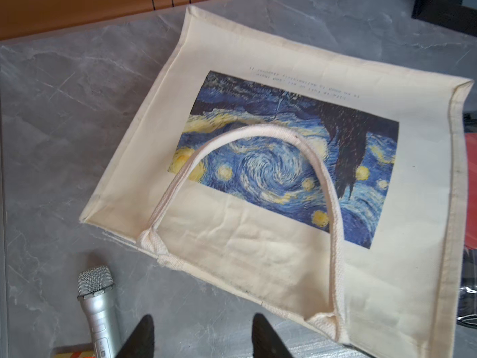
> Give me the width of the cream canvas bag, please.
0.381 metres
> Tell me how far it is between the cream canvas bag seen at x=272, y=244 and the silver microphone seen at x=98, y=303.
0.238 metres
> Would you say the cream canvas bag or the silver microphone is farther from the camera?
The silver microphone
